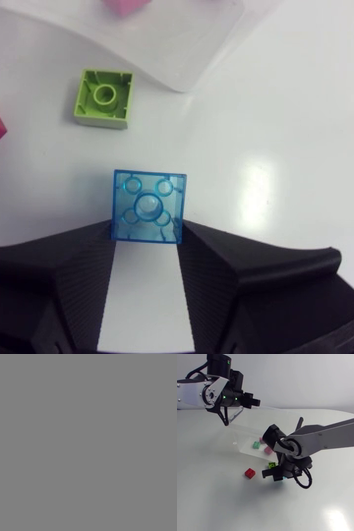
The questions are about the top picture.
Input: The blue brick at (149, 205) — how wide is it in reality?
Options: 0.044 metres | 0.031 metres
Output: 0.031 metres
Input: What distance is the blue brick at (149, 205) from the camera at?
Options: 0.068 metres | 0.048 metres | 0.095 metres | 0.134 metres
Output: 0.095 metres
